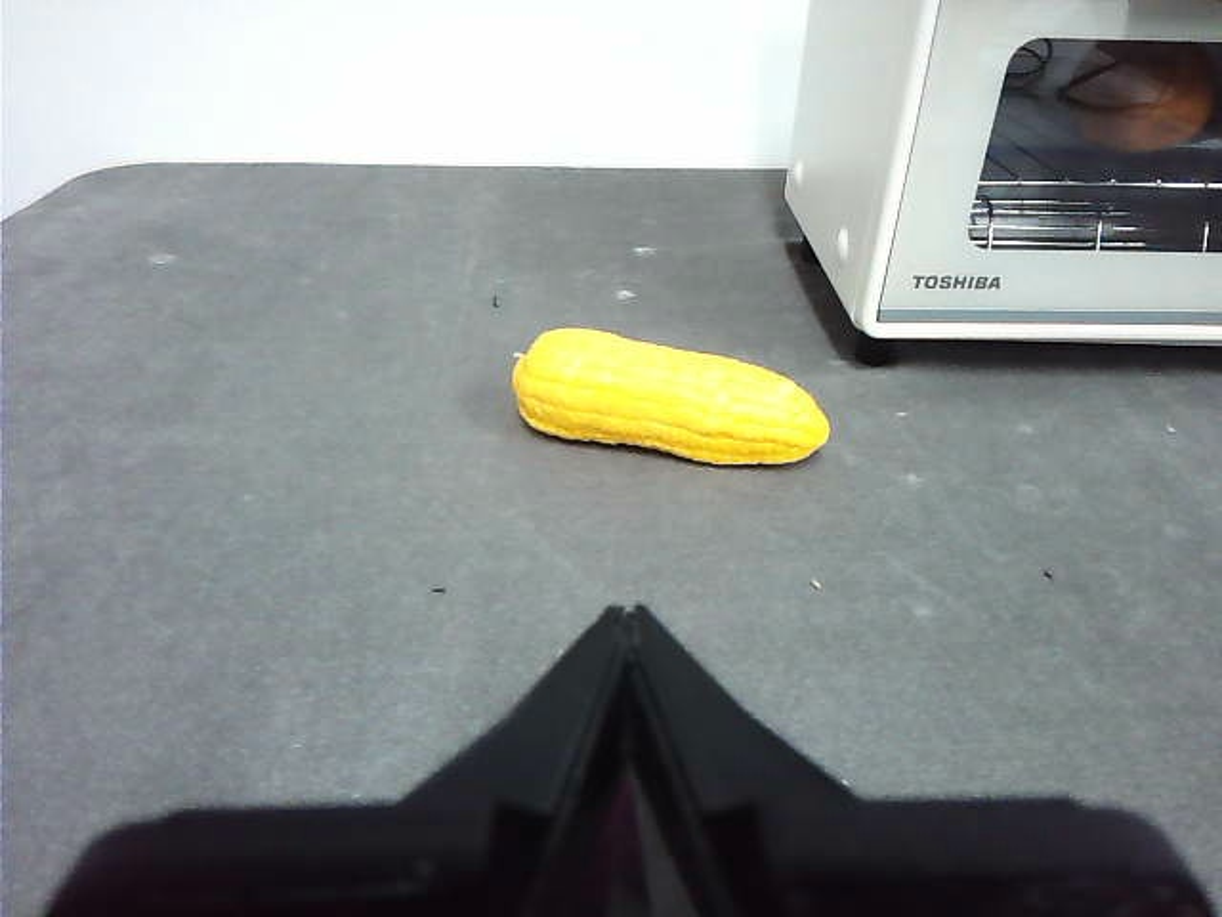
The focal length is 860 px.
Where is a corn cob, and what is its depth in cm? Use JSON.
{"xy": [669, 396], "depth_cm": 35.2}
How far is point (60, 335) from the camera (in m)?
0.45
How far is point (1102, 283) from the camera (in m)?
0.41
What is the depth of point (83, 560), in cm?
30.8
